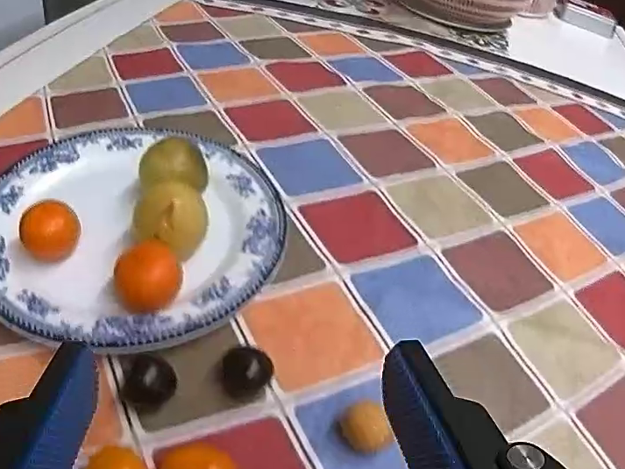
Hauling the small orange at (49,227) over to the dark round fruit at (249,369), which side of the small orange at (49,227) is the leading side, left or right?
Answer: right
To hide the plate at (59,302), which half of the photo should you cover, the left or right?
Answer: left
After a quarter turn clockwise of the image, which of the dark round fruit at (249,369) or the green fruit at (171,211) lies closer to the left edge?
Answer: the dark round fruit
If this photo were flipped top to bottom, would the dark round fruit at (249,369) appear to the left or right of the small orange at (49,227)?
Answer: right
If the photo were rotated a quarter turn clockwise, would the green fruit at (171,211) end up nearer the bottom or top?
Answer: top
